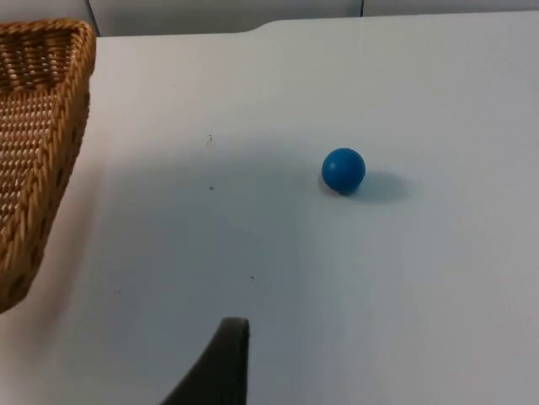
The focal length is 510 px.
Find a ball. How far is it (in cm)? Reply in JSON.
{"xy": [344, 170], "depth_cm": 49.5}
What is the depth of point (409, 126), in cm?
58.4
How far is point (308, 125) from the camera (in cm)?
59.7
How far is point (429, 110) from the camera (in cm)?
60.1
